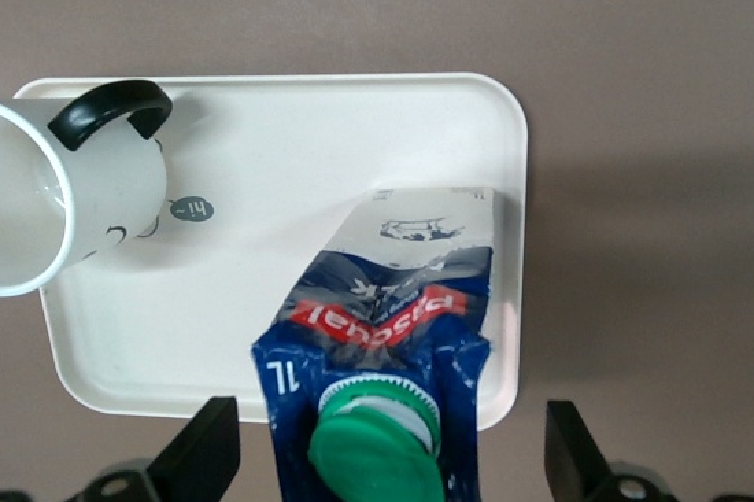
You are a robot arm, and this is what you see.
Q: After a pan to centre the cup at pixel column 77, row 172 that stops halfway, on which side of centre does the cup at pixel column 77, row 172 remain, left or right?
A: left
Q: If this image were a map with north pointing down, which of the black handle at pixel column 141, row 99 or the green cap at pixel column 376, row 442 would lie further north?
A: the green cap
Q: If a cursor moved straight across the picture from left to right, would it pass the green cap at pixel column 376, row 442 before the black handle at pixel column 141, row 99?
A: no
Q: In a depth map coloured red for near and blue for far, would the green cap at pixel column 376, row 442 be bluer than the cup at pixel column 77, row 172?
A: no
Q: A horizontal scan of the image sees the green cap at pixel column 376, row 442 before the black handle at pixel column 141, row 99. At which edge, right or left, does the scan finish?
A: left
